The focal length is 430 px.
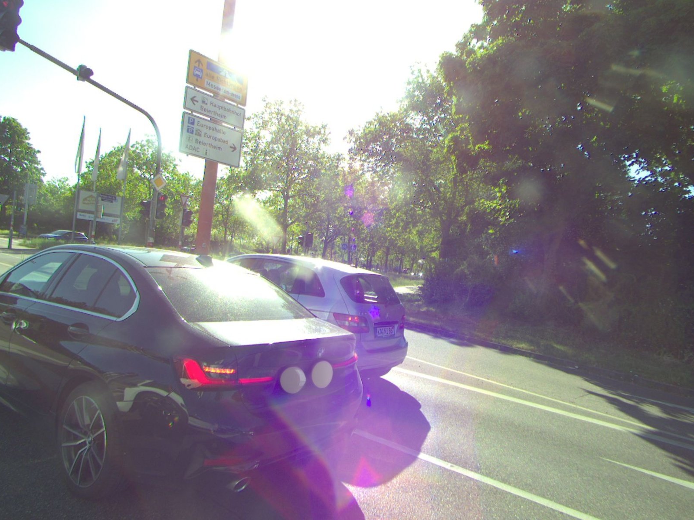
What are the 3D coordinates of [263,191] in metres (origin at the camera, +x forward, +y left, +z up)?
(33.83, 6.51, 5.18)

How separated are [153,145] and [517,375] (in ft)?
134

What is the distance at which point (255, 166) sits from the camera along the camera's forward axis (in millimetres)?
34730

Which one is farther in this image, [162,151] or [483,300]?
[162,151]

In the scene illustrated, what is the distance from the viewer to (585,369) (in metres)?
9.62

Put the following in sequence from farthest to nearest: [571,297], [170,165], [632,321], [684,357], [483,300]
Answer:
[170,165]
[483,300]
[571,297]
[632,321]
[684,357]

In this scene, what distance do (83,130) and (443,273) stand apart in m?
30.7

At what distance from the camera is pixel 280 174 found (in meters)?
38.3

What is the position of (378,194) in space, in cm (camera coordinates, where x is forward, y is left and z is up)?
(3018, -223, 444)

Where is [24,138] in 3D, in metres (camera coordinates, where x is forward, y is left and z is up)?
(54.81, 40.47, 14.58)

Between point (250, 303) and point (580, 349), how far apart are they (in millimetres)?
11065

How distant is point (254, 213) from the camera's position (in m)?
57.8

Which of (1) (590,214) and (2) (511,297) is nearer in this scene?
(1) (590,214)

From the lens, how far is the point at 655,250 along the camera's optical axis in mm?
13779

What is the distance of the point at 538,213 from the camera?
13.2 meters

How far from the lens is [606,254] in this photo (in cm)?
1555

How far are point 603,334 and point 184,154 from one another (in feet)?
42.5

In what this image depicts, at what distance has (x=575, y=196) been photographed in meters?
11.8

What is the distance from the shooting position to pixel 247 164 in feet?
112

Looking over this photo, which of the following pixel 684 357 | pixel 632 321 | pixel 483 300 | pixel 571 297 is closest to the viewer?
pixel 684 357

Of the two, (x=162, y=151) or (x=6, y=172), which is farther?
(x=6, y=172)

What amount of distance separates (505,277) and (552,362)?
6.03 metres

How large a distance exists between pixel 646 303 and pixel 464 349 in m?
5.98
